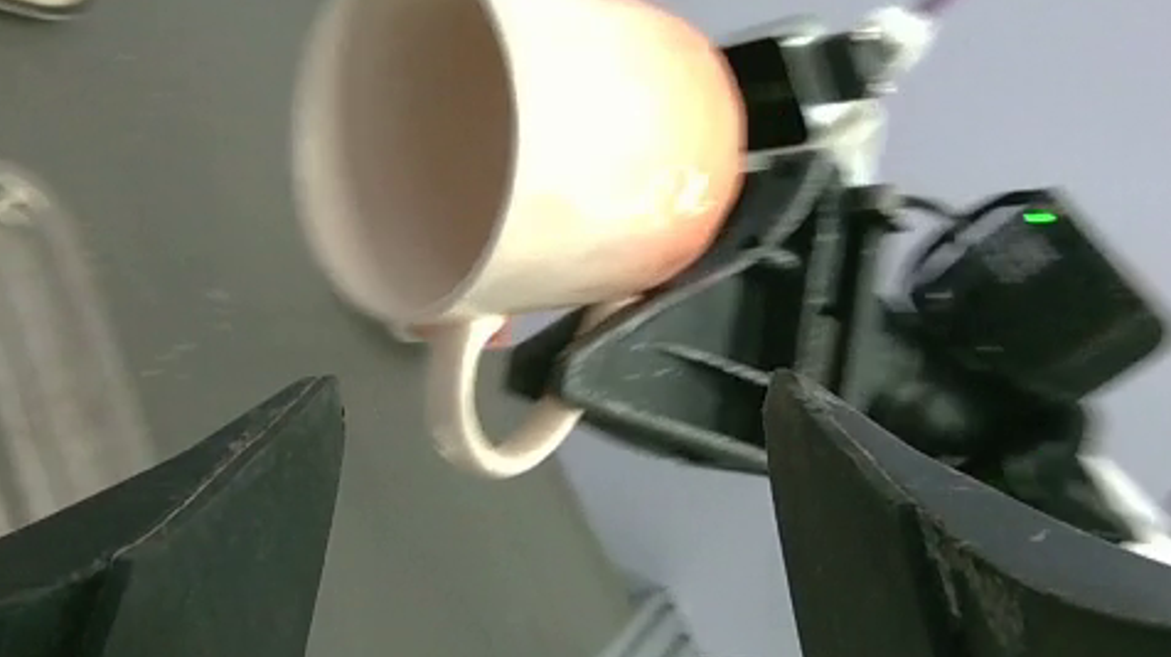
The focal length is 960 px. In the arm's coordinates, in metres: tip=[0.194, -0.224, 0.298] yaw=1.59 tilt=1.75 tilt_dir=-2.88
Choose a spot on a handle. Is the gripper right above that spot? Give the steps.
Handle: pixel (458, 348)
Going straight down, the gripper lands: below the image
Gap right in the image: about 0.016 m
Gap up in the image: about 0.063 m
Image right, in the arm's axes = (cos(yaw), sin(yaw)) = (cos(1.59), sin(1.59)) = (-0.019, 1.000)
Image up, in the arm's axes = (-sin(yaw), cos(yaw)) = (-1.000, -0.019)
Move = gap right * image right + gap up * image up = 0.016 * (-0.019, 1.000) + 0.063 * (-1.000, -0.019) = (-0.063, 0.015) m
New position = tip + move = (0.194, -0.224) + (-0.063, 0.015) = (0.131, -0.209) m
Length of the move = sqrt((-0.063)^2 + 0.015^2) = 0.065 m
Lined up (within 0.02 m)? 0.065 >= 0.02, so no
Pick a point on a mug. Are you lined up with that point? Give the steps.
Mug: pixel (517, 139)
Going straight down, the gripper lands: below the image
Gap right in the image: about -0.018 m
Gap up in the image: about 0.059 m
Image right, in the arm's axes = (cos(yaw), sin(yaw)) = (cos(1.59), sin(1.59)) = (-0.019, 1.000)
Image up, in the arm's axes = (-sin(yaw), cos(yaw)) = (-1.000, -0.019)
Move = gap right * image right + gap up * image up = -0.018 * (-0.019, 1.000) + 0.059 * (-1.000, -0.019) = (-0.059, -0.019) m
New position = tip + move = (0.194, -0.224) + (-0.059, -0.019) = (0.135, -0.243) m
Length of the move = sqrt((-0.059)^2 + (-0.019)^2) = 0.062 m
Lined up (within 0.02 m)? 0.062 >= 0.02, so no
